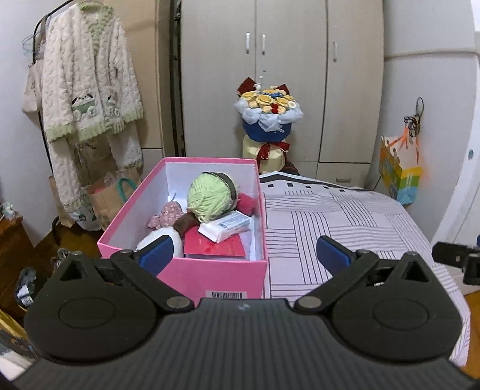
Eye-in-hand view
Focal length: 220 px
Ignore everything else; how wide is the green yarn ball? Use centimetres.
7.1

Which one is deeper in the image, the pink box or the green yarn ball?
green yarn ball

